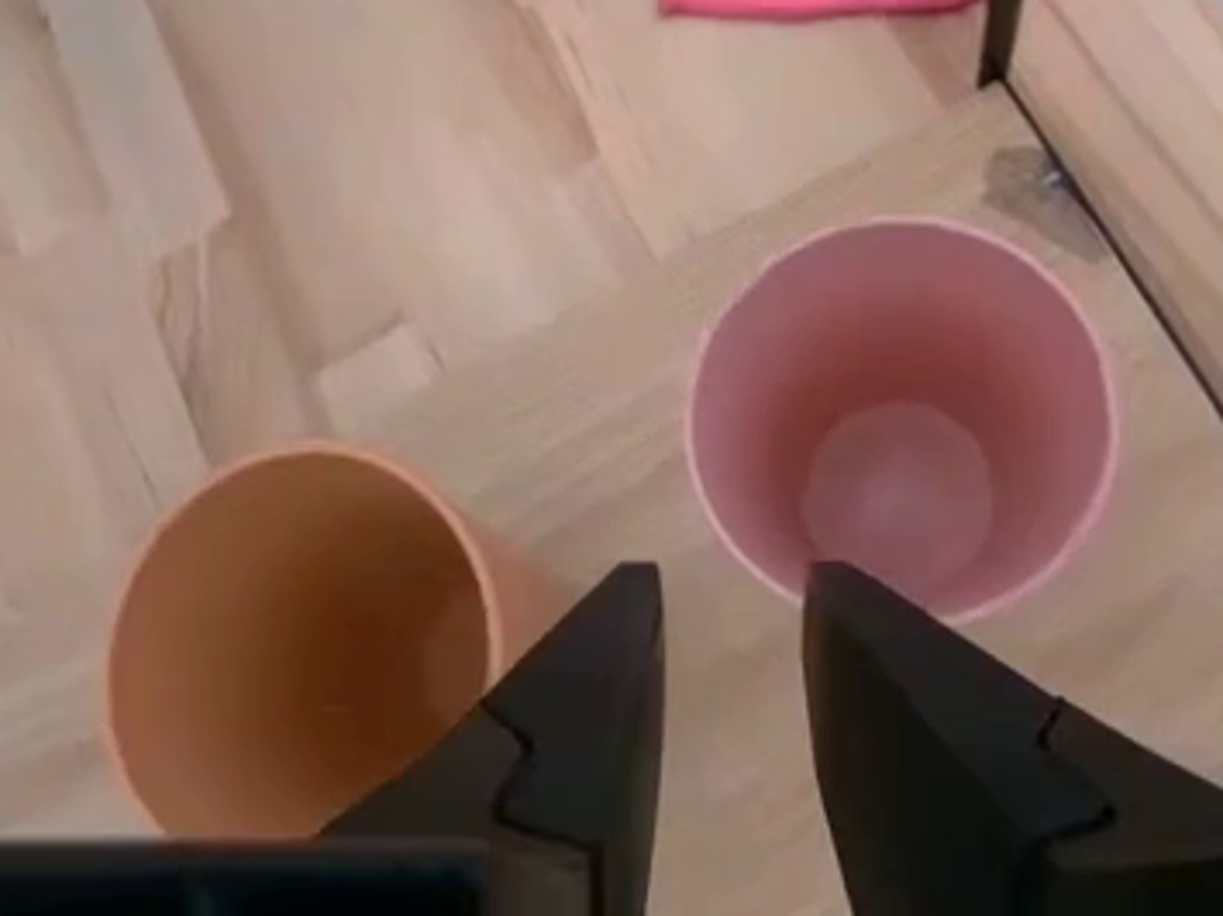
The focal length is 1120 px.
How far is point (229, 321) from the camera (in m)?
0.43
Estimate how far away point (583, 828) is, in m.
0.06
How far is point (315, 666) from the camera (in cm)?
28.0
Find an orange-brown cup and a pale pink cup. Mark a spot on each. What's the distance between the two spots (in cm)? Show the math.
Orange-brown cup: at (332, 611), depth ≈ 28.3 cm
Pale pink cup: at (900, 394), depth ≈ 31.1 cm
Offset in the image plane ≈ 16.0 cm
Depth offset = 31.1 − 28.3 = 2.8 cm
Straight-line distance = √(offset in the image plane² + depth offset²) = √(16.0² + 2.8²) = 16.2 cm
